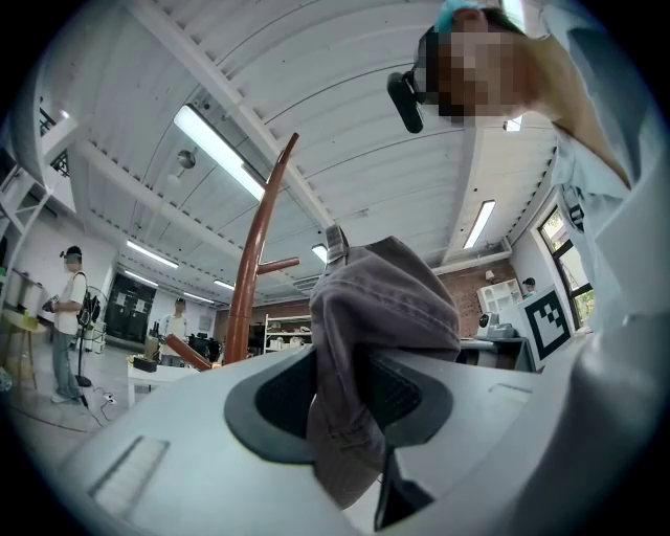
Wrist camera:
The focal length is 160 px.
Let me know the depth of pixel <222, 173>.
A) 0.8 m
B) 1.5 m
C) 0.4 m
B
Calculate the distance from the rack at <251, 249> to pixel <376, 157>.
A) 1.3 m
B) 0.9 m
C) 0.6 m
D) 1.8 m
D
What is the depth value of pixel <302, 267>?
A) 1.3 m
B) 3.8 m
C) 6.5 m
D) 2.2 m
B
What's the depth to pixel <295, 315>?
A) 8.2 m
B) 2.7 m
C) 4.7 m
D) 14.3 m
C
Guess how far pixel <376, 157> is from the lens.
A) 1.5 m
B) 0.5 m
C) 0.8 m
A
Depth to pixel <291, 329>, please.
A) 8.5 m
B) 4.4 m
B
Pixel <208, 349> is how far from pixel <337, 125>?
A) 6.9 m
B) 4.0 m
A
How far into the scene is pixel <337, 125>, counting from the camera?
A) 1.2 m
B) 0.7 m
C) 0.3 m
D) 0.5 m
A
